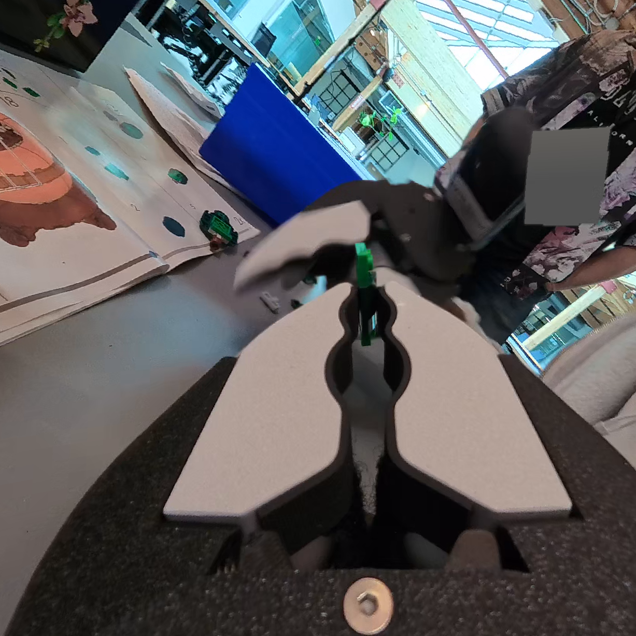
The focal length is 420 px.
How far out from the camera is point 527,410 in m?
0.076

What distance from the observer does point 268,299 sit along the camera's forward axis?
1.048 ft

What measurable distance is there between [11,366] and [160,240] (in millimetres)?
130

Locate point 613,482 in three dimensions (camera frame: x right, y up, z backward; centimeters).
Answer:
(4.8, -2.6, -6.2)

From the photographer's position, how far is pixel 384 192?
0.264 m

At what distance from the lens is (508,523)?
0.059 metres

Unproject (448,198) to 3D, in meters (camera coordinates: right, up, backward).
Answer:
(0.091, 0.082, -0.273)

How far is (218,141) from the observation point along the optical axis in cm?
43.7

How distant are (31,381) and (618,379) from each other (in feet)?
1.246

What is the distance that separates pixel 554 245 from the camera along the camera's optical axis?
2.449 ft

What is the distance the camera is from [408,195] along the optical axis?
0.267m

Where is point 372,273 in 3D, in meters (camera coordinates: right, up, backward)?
(0.019, 0.015, -0.134)

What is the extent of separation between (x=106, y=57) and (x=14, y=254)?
15.60 inches

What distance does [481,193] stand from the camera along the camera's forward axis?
0.234 meters

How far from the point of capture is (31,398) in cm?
14.1

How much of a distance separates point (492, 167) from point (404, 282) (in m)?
0.078
